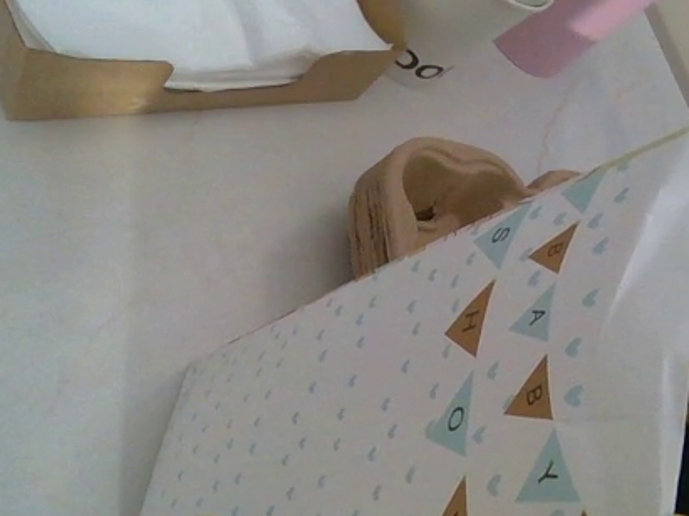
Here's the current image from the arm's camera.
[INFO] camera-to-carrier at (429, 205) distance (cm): 38
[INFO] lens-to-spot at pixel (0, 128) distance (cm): 32
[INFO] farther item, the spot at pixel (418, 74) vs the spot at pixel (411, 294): spot at pixel (418, 74)
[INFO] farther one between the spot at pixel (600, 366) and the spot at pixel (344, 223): spot at pixel (344, 223)
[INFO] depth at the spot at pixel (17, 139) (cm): 32
